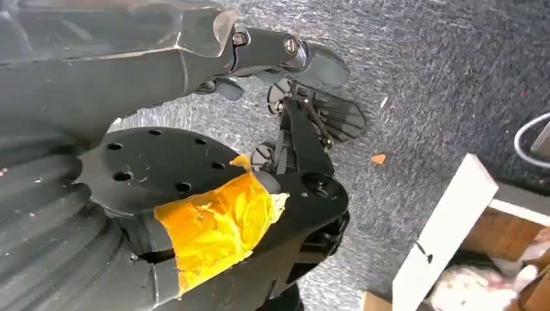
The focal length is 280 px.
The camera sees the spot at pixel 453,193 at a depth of 53.4 centimetres.
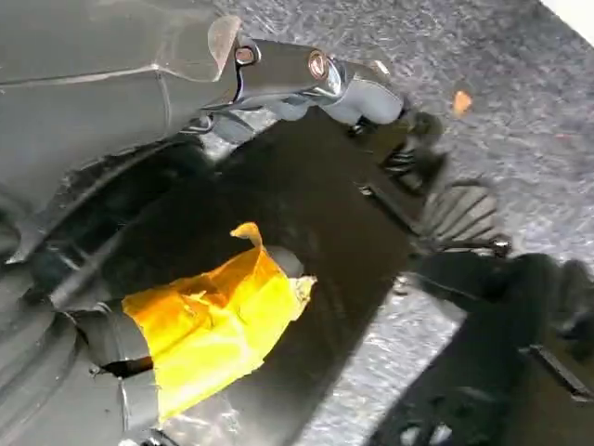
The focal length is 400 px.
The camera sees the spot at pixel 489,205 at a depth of 57.5 centimetres.
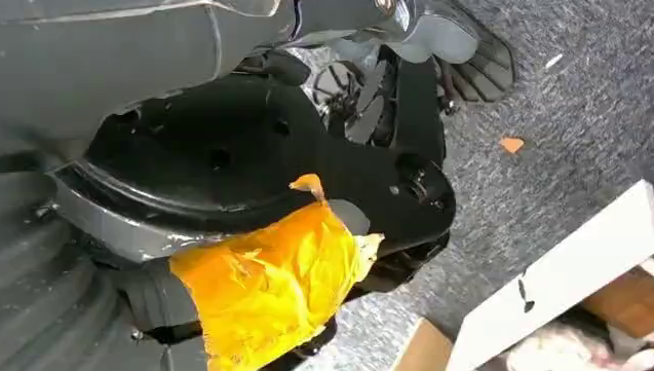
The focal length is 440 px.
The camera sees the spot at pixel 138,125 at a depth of 14.5 centimetres.
